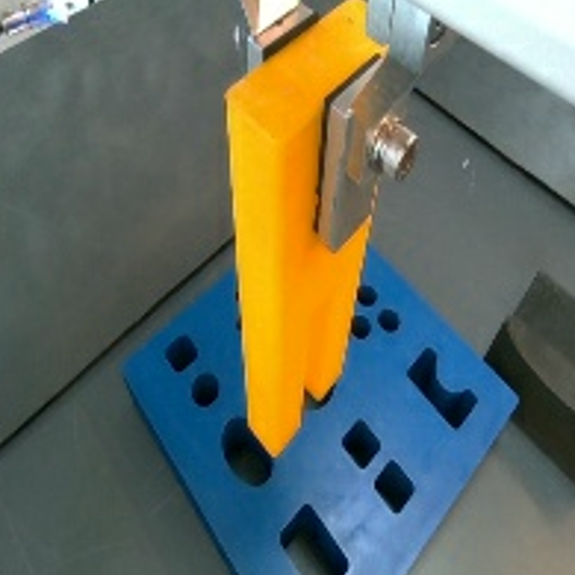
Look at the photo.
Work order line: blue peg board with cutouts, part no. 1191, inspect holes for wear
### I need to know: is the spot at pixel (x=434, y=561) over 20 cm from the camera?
Yes

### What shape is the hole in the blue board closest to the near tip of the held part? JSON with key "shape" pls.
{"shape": "oval"}

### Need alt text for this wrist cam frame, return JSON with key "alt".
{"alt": "Metal gripper jaws holding a yellow-orange notched block upright over a blue board with cutouts on a grey surface"}

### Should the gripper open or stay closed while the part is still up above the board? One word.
Closed

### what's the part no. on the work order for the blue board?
The part number for the blue board is 1191.

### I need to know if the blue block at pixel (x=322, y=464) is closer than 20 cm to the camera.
No

